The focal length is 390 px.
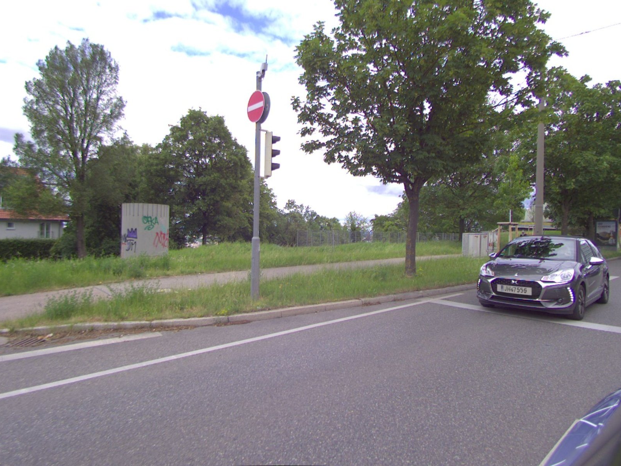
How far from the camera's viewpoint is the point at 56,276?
923 cm

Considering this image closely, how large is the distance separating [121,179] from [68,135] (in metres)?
6.77

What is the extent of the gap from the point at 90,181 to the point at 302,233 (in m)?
36.8

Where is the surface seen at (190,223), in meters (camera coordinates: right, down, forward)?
(-10.85, -0.78, 34.08)

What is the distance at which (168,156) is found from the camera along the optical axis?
107ft

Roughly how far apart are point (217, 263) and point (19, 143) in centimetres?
3191

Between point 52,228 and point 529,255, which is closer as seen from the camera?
point 529,255

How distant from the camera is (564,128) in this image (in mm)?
24824

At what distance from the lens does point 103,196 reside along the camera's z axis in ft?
130

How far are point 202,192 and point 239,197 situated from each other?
25.2 feet

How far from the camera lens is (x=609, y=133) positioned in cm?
2189

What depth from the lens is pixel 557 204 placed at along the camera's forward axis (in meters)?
24.2

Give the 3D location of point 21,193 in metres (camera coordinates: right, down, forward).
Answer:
(-22.84, -3.01, 28.89)

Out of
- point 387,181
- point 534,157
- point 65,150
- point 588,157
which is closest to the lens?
point 387,181

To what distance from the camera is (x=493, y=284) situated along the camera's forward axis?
7571 mm

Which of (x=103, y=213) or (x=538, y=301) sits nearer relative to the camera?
(x=538, y=301)

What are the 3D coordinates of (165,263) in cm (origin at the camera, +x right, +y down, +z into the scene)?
(-464, 94, 1207)

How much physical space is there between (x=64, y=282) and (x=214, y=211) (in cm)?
2703

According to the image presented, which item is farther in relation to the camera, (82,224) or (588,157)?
(82,224)

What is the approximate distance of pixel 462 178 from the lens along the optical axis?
33.2 m

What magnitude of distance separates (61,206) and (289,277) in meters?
28.5

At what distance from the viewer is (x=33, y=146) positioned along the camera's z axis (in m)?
33.1

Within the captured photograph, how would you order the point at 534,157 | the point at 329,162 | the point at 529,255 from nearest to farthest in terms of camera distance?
the point at 529,255 < the point at 329,162 < the point at 534,157
